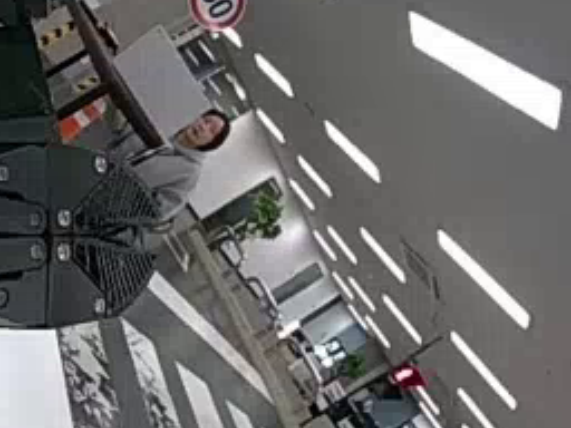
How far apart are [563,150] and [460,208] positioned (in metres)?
1.592

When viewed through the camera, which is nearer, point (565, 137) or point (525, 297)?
point (565, 137)

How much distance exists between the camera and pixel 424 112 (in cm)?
382.2

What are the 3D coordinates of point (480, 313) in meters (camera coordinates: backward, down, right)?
(-5.169, 1.093, 2.144)

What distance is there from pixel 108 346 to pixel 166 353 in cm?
94.1

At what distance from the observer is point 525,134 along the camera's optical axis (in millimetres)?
2871

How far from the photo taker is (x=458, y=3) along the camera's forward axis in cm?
281.1

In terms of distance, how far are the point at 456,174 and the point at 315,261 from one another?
467.9 cm

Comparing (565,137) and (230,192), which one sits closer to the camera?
(565,137)

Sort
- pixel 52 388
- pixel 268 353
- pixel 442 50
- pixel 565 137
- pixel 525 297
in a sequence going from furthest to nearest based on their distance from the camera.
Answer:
pixel 268 353 > pixel 525 297 > pixel 442 50 > pixel 565 137 > pixel 52 388

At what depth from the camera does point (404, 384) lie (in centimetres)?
671.4

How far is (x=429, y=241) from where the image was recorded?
17.463 ft

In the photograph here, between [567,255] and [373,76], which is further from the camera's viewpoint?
[373,76]

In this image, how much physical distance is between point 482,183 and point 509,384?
3.252 metres

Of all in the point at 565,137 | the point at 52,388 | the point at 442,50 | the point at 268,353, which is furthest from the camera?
the point at 268,353

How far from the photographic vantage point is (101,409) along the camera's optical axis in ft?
7.628

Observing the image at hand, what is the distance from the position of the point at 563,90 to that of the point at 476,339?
415.1 cm

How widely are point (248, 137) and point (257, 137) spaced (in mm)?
154

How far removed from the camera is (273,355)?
770.1 cm

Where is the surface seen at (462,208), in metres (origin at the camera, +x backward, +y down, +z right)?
(-4.130, -0.047, 1.540)

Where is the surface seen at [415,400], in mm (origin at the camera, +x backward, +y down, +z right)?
(-8229, 3264, 2283)

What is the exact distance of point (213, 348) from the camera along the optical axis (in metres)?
5.316

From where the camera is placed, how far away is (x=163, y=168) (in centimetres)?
245.4
